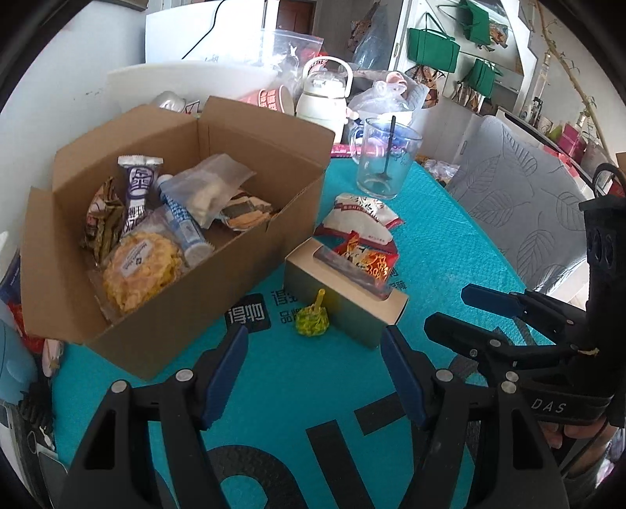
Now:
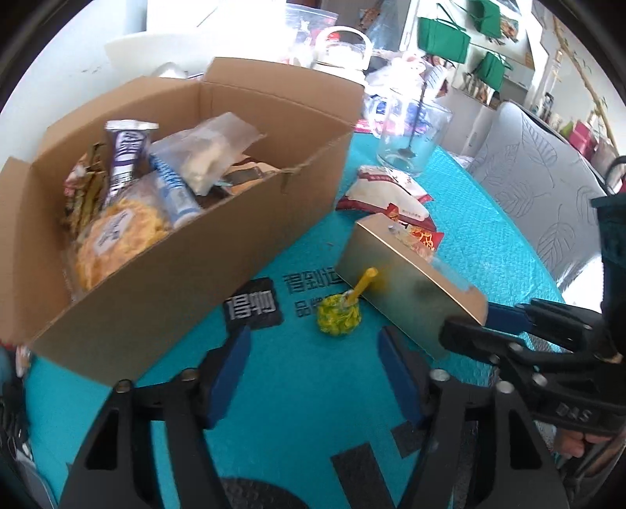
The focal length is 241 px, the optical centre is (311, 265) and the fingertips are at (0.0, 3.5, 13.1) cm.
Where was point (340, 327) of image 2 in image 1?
[312, 330]
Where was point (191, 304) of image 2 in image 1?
[202, 314]
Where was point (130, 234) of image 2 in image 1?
[150, 260]
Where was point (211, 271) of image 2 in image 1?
[217, 291]
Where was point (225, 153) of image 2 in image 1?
[223, 192]
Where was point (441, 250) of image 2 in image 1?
[406, 266]
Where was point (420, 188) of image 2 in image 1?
[391, 212]
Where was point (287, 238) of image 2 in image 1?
[274, 264]
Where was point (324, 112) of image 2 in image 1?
[301, 156]
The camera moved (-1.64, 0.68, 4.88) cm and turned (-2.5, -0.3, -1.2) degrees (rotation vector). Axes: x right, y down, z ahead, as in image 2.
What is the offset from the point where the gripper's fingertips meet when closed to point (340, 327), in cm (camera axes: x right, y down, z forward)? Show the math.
Match in image 1: (312, 330)
Lens distortion: small
Without the rotation = (312, 330) rotated by (2.5, 0.3, 1.2) degrees = (312, 319)
Shift in x = 312 − 340 = -28 px
Pixels from centre = 312 − 311 = 1 px
Depth = (focal length × move right − pixels from centre × move ahead) / shift = (241 × (-1.64) − 1 × 4.88) / (-28) = (-395.24 − 4.88) / (-28) = -400.12 / (-28) = 14.3 cm
Right of the camera = (x − centre x) × depth / focal length = (340 − 311) × 14.3 / 241 = 1.7 cm
Down from the camera = (y − centre y) × depth / focal length = (327 − 265) × 14.3 / 241 = 3.7 cm
From the fingertips = (right, down, depth) − fingertips = (1.7, 3.7, 14.3) − (0.0, 3.5, 13.1) = (1.7, 0.2, 1.2) cm
Between the fingers? maybe
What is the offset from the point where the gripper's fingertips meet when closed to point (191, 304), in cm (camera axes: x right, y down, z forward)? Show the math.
Match in image 1: (202, 314)
Lens distortion: large, but it mostly cancels out here
Without the rotation = (202, 314) rotated by (2.5, 0.3, 1.2) degrees = (203, 301)
Shift in x = 203 − 191 = 12 px
Pixels from centre = 203 − 311 = -108 px
Depth = (focal length × move right − pixels from centre × move ahead) / shift = (241 × (-1.64) − (-108) × 4.88) / 12 = (-395.24 − (-527.04)) / 12 = 131.8 / 12 = 11.0 cm
Right of the camera ≈ -6.1 cm
Down from the camera ≈ 2.0 cm
From the fingertips = (right, down, depth) − fingertips = (-6.1, 2.0, 11.0) − (0.0, 3.5, 13.1) = (-6.1, -1.5, -2.1) cm
Between the fingers? no
